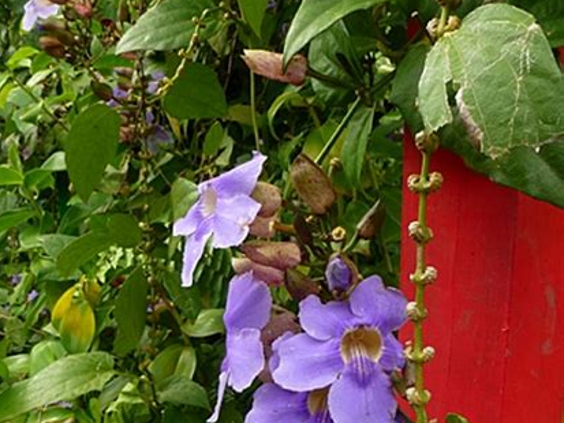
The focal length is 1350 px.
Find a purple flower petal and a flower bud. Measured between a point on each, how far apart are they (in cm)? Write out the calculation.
Purple flower petal: at (362, 401), depth ≈ 58.7 cm
Flower bud: at (276, 66), depth ≈ 66.9 cm
Difference in the image plane ≈ 16.3 cm
Depth difference = 66.9 - 58.7 = 8.2 cm
Total distance = √(difference in the image plane² + depth difference²) = √(16.3² + 8.2²) = 18.2 cm
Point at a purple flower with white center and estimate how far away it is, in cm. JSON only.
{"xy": [348, 356], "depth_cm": 59.8}
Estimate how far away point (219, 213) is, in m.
0.631
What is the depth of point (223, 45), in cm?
88.5
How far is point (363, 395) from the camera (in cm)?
58.8
